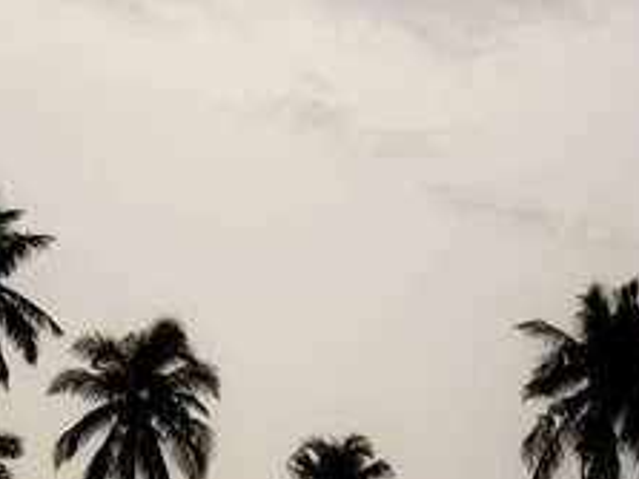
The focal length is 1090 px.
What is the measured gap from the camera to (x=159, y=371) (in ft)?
139

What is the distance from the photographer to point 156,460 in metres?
41.1

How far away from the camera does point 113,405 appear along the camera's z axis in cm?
4174

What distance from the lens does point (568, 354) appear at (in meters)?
37.8

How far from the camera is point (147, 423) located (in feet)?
137

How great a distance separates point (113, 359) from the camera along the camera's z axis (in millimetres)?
42528
